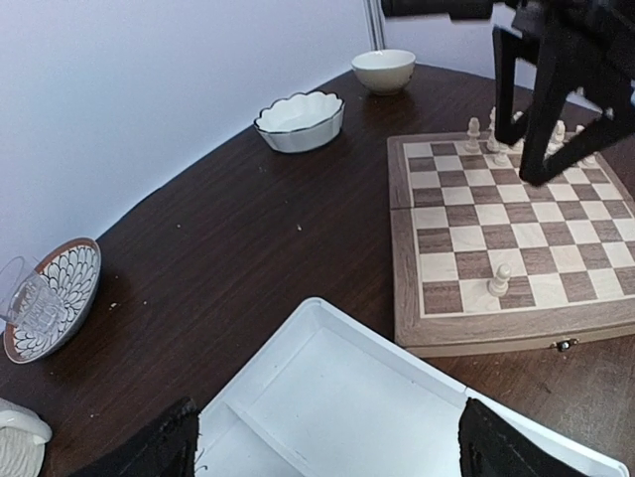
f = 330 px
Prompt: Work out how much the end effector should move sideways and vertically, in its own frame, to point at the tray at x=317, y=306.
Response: 0.9 cm left, then 5.7 cm down

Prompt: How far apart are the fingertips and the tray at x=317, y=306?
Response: 15.8 cm

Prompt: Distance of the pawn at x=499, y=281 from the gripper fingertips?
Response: 20.5 cm

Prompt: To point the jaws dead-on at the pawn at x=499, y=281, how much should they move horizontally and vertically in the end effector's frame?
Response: 13.6 cm right, then 3.8 cm down

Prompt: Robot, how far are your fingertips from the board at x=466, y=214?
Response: 26.0 cm

